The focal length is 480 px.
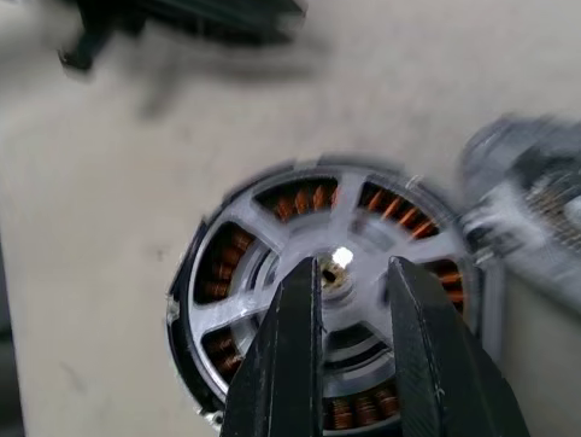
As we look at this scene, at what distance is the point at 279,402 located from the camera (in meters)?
0.066

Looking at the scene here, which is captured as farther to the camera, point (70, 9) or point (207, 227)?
point (70, 9)

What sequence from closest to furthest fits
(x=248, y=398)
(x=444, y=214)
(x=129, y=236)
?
(x=248, y=398) → (x=444, y=214) → (x=129, y=236)

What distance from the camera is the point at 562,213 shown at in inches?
5.35

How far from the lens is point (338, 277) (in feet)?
0.389

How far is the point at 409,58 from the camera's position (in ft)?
0.685

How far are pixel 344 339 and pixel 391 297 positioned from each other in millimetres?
19

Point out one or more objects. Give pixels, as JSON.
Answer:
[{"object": "rotor", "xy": [327, 283]}]

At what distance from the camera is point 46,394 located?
0.140m

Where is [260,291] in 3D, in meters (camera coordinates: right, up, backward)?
(-0.007, -0.018, -0.121)

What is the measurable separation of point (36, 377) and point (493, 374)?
132mm

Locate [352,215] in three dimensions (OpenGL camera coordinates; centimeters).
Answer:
(1.6, 0.1, -12.4)

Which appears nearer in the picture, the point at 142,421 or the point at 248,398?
the point at 248,398

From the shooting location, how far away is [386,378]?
10.6 cm

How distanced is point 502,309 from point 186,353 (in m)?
0.083

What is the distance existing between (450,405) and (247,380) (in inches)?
1.11

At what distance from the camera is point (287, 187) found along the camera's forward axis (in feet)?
0.437

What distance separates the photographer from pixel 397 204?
124 mm
